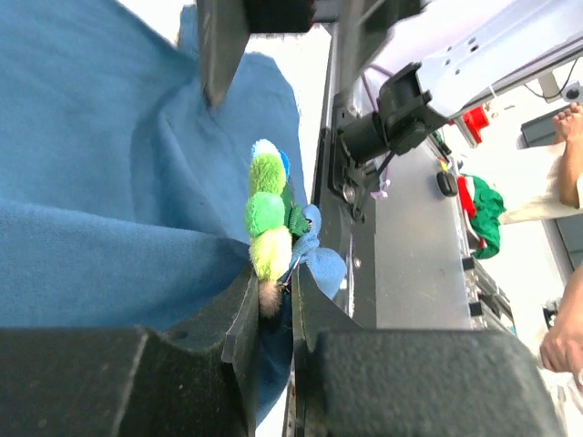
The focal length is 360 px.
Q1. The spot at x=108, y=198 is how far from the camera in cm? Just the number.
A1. 23.9

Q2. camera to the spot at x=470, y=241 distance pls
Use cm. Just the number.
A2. 109.5

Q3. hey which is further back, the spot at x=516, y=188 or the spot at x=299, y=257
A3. spot at x=516, y=188

